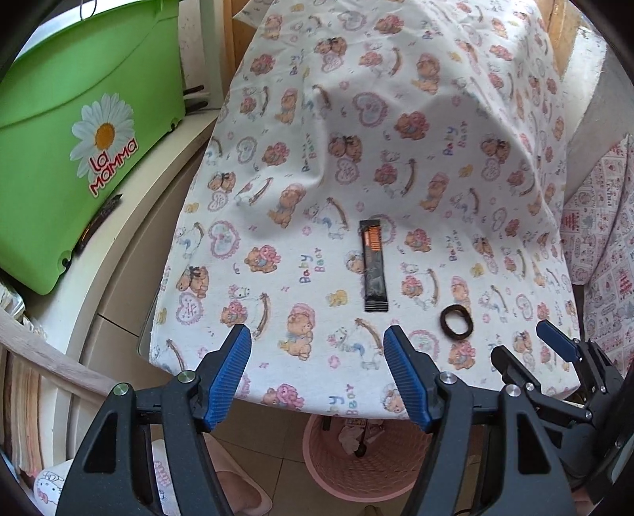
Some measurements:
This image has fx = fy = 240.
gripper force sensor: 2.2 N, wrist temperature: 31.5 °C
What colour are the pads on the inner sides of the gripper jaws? Blue
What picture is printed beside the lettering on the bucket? The bucket has a white daisy with a yellow centre printed on it.
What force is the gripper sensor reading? The gripper force sensor reads 2.2 N.
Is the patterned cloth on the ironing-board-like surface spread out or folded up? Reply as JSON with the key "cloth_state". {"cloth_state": "spread out"}
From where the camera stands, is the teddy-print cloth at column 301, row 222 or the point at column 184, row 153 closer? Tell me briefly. That would be the teddy-print cloth at column 301, row 222.
